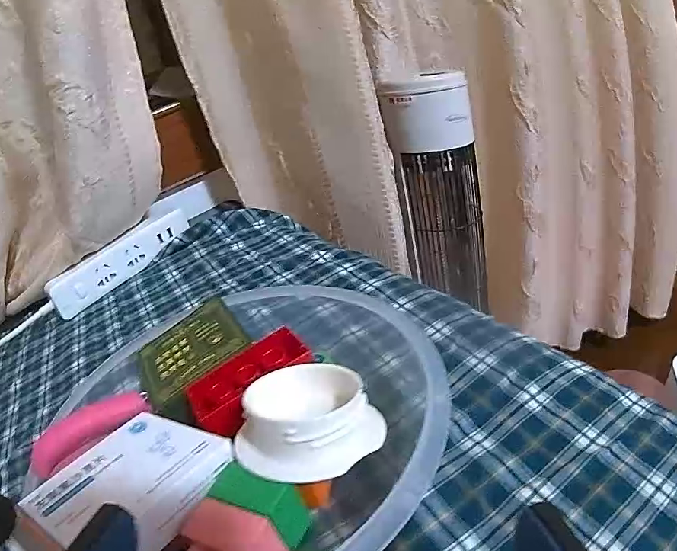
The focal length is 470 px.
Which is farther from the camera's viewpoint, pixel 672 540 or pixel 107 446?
pixel 107 446

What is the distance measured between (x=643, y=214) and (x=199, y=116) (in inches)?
42.18

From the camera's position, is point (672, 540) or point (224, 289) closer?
point (672, 540)

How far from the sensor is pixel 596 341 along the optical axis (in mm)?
1228

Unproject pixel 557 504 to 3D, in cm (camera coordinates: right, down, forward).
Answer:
(8.7, 8.5, 15.4)

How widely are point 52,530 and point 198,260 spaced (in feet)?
1.202

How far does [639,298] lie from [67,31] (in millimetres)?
1424

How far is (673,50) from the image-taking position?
0.863 m

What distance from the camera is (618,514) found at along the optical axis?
0.140 m

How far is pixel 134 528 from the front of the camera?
3.75 inches

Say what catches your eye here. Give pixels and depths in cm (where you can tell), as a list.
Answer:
- red brick [243, 373]
- green box [193, 354]: 24.9 cm
- clear plastic bowl [426, 362]
- white power strip [117, 274]: 48.8 cm
- white lid [308, 423]: 16.5 cm
- white medicine box [132, 480]: 16.1 cm

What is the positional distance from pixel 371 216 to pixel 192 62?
0.301 m

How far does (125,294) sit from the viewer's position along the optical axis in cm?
45.5

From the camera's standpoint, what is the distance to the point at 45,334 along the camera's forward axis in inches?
17.36

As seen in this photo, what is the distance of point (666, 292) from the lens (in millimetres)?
1156

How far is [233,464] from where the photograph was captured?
176 mm

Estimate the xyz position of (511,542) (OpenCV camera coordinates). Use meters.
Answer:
(0.066, 0.096, 0.147)
